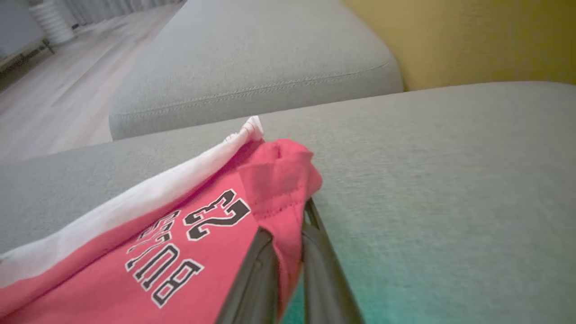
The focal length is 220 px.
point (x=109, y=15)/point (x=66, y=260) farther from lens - point (x=109, y=15)
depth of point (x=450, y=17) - 302 millimetres
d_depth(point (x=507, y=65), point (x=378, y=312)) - 203 millimetres
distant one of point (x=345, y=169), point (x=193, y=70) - point (x=193, y=70)
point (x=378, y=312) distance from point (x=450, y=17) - 399 millimetres
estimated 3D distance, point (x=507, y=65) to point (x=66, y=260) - 529 millimetres
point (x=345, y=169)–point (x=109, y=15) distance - 3833 millimetres
